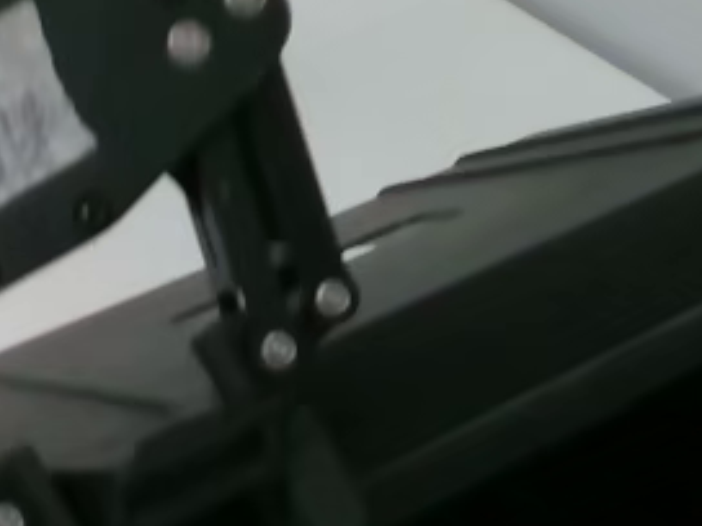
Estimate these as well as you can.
Could you estimate how far pixel (x=633, y=297) is from the camera, in mm?
about 262 millimeters
Could you estimate how far pixel (x=313, y=272) is from the camera, in mm?
about 214 millimeters
Could you estimate how far pixel (x=331, y=501) is from the camera, in mm?
about 225 millimeters
Could you estimate how far pixel (x=236, y=70) is from the camera, in mm?
about 196 millimeters
